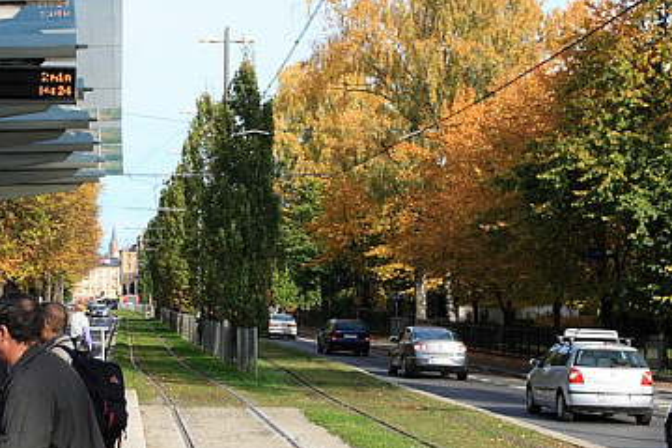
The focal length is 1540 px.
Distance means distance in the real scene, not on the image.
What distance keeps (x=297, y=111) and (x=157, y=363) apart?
71.1 feet

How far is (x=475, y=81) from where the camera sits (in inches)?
2229

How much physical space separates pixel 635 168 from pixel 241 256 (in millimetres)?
11416

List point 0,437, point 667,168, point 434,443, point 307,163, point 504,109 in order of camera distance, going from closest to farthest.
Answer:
point 0,437 → point 434,443 → point 667,168 → point 504,109 → point 307,163

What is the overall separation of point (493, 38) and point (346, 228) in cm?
1251

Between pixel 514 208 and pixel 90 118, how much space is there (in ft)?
120

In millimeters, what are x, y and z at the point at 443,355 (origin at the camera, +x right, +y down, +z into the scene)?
(2956, 3656, 43181)

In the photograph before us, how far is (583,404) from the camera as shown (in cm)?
2864

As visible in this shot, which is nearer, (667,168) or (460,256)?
(667,168)

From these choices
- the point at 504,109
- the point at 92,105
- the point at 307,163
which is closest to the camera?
the point at 92,105

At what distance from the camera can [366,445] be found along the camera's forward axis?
68.1ft

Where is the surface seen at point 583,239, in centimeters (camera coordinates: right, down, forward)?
(736, 48, 4701)

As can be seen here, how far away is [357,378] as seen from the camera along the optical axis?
1623 inches

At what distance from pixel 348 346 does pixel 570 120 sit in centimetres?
1914

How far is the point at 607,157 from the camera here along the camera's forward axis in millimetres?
43825

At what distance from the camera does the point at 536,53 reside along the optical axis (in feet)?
188

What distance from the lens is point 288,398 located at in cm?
3140

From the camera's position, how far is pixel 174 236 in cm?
7291

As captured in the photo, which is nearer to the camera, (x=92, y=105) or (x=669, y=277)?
(x=92, y=105)

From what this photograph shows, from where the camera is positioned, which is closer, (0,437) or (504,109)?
(0,437)

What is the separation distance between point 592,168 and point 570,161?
0.70 meters

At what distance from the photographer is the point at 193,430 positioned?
76.5ft

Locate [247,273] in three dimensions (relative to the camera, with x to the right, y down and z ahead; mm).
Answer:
(-2372, 1326, 41128)
